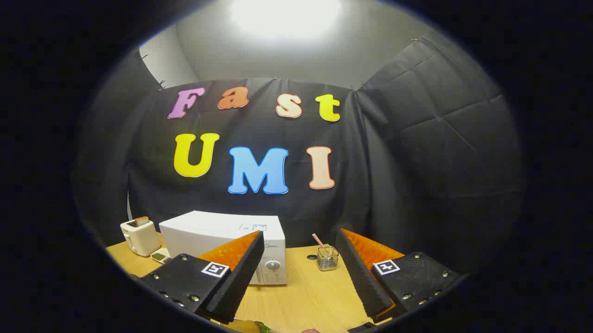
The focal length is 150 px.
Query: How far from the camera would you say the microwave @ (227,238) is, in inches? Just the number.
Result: 12.5
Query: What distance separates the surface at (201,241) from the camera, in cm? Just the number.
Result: 30.4
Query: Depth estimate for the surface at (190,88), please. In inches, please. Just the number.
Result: 32.3
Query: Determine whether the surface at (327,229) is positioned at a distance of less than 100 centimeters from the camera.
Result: Yep
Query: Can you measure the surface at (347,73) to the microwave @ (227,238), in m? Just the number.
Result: 1.871
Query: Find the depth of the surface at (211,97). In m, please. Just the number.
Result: 0.853
